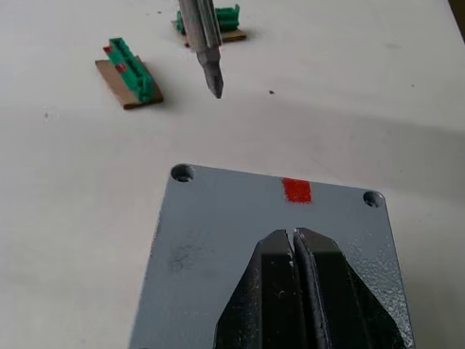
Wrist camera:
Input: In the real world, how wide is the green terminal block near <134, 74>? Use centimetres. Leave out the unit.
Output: 1.4
